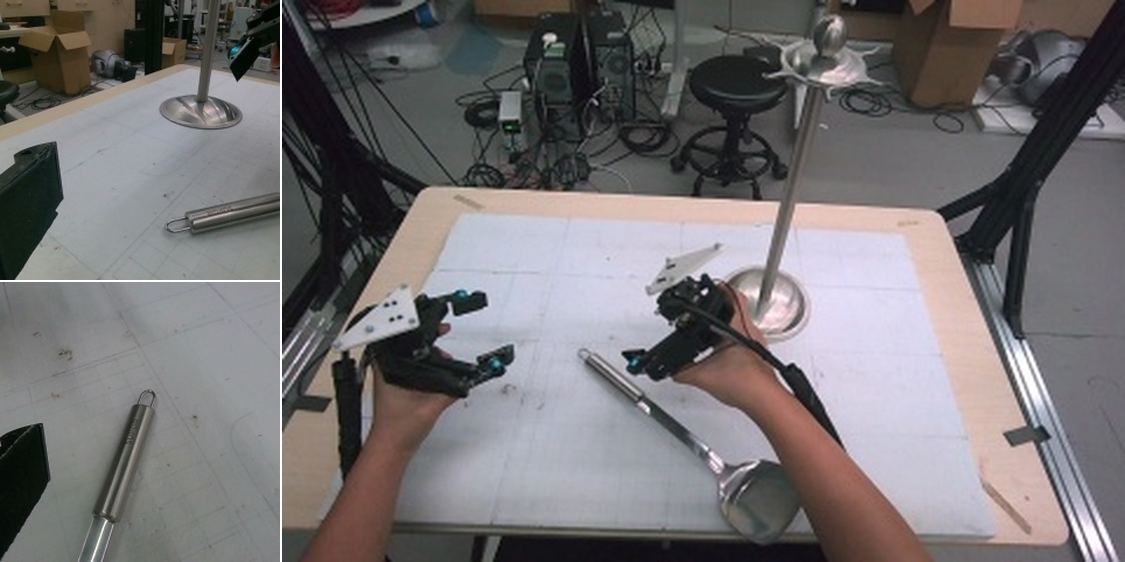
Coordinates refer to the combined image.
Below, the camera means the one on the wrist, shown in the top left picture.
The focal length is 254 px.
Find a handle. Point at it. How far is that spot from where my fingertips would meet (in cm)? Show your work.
Where the fingertips would meet: at (176, 154), depth ~ 11.2 cm
Handle: at (232, 212), depth ~ 23.0 cm
Forward = object depth - fingertip depth = 23.0 - 11.2 = 11.8 cm
Right of the fingertips ~ 6.3 cm
Down from the fingertips ~ 6.0 cm
Total distance = sqrt(forward**2 + right**2 + down**2) = sqrt(11.8**2 + 6.3**2 + 6.0**2) = 14.7 cm
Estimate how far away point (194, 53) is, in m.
3.524
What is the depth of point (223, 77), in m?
0.675
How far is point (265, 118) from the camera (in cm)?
45.1
